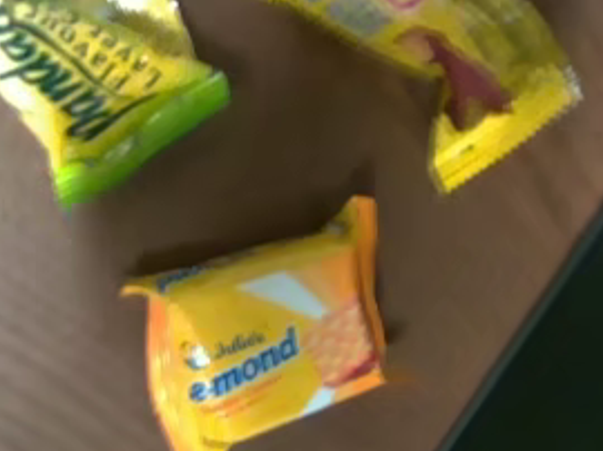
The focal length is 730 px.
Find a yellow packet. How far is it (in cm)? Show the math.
Position in the image: (264, 315)
Endpoints: (148, 382), (375, 298)
Size in pixels = √((375 − 148)² + (382 − 298)²) = 242 px
Actual size ≈ 6.9 cm
Depth = focal length × actual size / size in pixels = 730 × 6.9 / 242 = 20.8 cm
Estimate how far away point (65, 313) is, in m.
0.205
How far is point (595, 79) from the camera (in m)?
0.262
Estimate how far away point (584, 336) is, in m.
0.242
